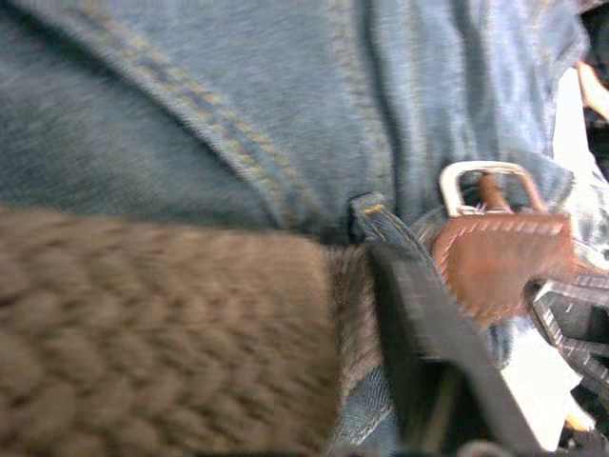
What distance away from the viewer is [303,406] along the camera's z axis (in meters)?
0.067

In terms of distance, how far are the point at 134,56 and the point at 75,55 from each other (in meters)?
0.011

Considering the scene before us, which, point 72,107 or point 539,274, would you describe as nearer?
point 72,107

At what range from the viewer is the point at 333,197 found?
0.112 metres

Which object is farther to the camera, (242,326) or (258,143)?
(258,143)

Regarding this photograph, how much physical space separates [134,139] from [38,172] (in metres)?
0.018

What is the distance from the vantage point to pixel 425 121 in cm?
15.1

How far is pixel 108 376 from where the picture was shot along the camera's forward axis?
52 millimetres

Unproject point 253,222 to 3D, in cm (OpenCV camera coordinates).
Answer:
(-1.3, -0.1, 9.5)

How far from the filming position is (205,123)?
0.273 ft

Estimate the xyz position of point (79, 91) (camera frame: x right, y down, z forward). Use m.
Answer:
(-0.042, -0.025, 0.069)

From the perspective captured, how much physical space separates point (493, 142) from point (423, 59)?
2.82 inches

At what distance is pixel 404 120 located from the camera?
137mm

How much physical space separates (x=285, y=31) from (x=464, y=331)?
0.088 metres

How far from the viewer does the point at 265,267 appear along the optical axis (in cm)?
7.3

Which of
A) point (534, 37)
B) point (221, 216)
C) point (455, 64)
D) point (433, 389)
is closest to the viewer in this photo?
point (433, 389)

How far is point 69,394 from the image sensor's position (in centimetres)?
5.0

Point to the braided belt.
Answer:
[163, 344]
